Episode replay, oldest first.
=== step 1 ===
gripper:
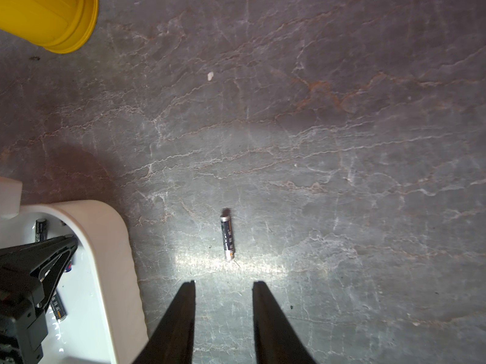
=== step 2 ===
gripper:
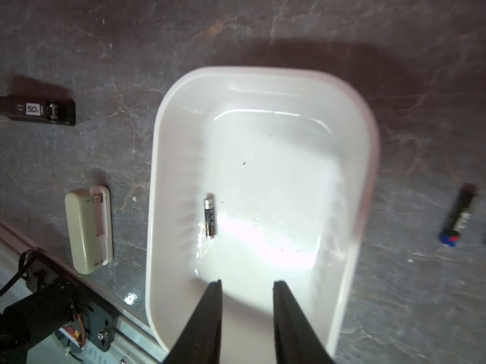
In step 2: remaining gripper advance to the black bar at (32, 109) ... 203 millimetres
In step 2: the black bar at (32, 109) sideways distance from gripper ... Left 272 millimetres
